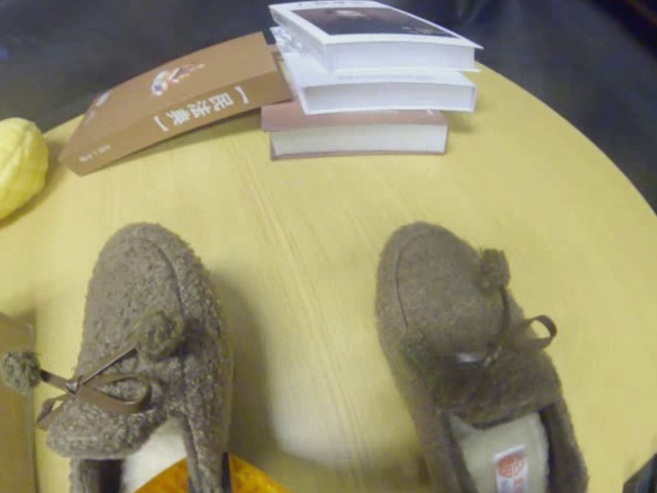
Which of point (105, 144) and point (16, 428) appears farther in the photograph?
point (105, 144)

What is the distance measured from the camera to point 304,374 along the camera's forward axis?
22.2 cm

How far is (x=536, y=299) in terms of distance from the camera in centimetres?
25.3

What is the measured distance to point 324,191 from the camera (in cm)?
32.4

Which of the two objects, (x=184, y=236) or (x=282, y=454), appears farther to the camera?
(x=184, y=236)

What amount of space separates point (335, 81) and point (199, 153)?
170 millimetres

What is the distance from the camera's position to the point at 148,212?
1.048ft

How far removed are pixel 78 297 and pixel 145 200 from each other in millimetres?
129

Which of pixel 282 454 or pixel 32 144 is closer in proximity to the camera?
pixel 282 454

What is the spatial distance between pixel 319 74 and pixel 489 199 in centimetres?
19.7

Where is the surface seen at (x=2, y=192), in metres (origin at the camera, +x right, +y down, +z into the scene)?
(-0.354, -0.098, 0.298)

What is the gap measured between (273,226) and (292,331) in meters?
0.106

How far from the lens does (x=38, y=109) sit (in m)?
0.576

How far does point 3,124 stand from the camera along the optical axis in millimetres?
334

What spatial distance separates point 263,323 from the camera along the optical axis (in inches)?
9.65

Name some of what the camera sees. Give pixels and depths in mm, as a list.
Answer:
- brown book (178, 98): 332 mm
- pale wooden table (324, 182): 331 mm

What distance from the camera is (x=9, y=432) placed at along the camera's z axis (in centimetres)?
15.4

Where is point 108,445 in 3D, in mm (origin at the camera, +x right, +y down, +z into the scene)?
(-70, 75, 88)
